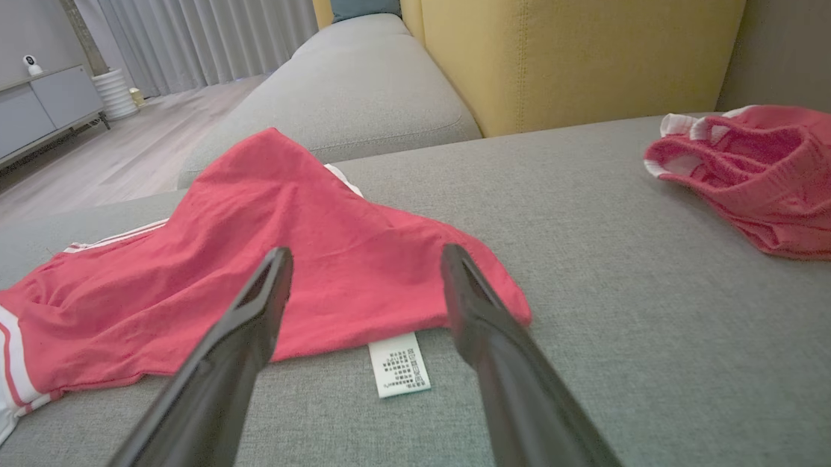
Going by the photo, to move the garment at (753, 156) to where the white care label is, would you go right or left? left
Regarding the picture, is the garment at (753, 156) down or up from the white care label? up
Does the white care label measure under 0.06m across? Yes
